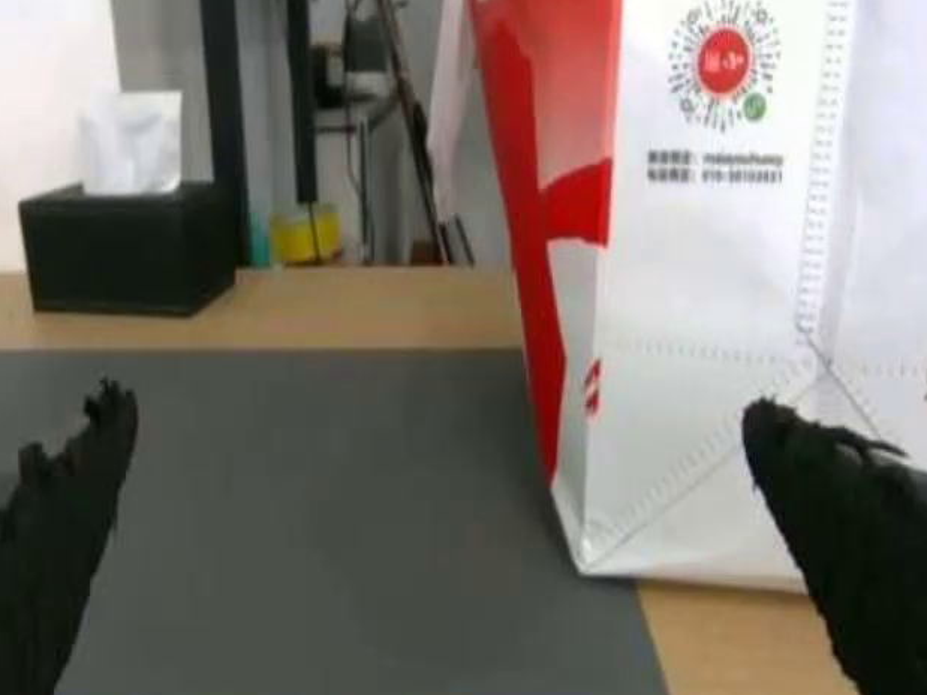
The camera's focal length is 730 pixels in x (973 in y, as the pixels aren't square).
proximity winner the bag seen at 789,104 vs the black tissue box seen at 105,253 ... The bag
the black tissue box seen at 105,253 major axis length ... 232 mm
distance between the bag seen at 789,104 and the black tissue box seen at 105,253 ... 663 mm
